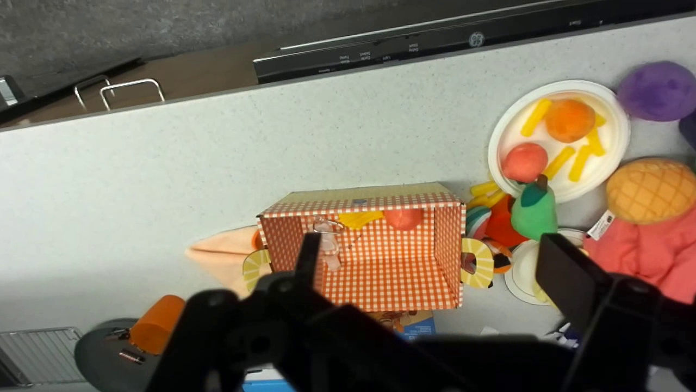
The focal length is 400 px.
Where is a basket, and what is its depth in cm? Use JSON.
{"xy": [399, 275], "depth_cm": 62.4}
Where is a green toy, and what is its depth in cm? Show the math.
Pixel: (533, 214)
Edge pixels: (530, 183), (535, 240)
Apparent size = sqrt((535 - 530)**2 + (240 - 183)**2) = 57 px
Physical size ~ 7.6 cm
Distance from the camera = focal length * physical size / apparent size = 400 * 7.6 / 57 = 53.3 cm
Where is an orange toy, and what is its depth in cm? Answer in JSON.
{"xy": [569, 121], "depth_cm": 48.4}
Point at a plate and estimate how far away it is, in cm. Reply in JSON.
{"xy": [611, 146], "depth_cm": 53.2}
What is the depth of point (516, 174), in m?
0.525
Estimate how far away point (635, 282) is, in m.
0.116
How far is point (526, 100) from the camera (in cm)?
50.6
